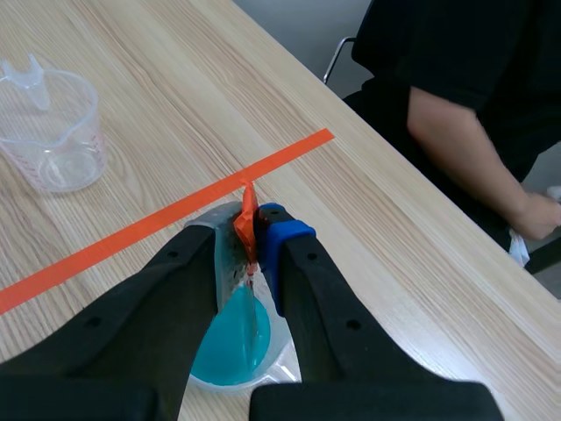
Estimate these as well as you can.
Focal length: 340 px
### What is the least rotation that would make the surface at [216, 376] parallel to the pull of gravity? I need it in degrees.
52 deg

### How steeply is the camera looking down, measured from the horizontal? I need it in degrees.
57 deg

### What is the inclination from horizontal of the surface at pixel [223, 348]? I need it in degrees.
2 deg

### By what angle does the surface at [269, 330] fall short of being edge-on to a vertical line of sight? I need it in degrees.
52 deg

